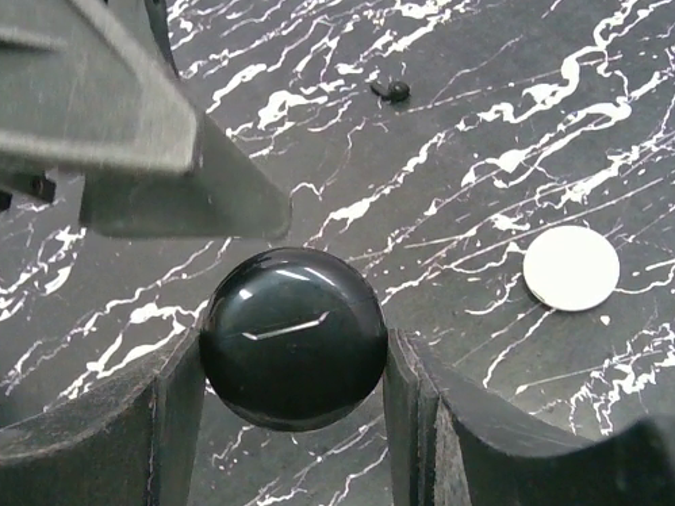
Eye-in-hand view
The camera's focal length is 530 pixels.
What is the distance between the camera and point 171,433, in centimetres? Around 10.8 centimetres
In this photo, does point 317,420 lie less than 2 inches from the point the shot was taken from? No
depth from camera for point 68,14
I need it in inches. Around 4.1 inches
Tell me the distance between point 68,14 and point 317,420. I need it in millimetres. Around 104 millimetres
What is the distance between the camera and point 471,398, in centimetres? Around 9.1 centimetres
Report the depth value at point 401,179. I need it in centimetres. Around 37.2 centimetres
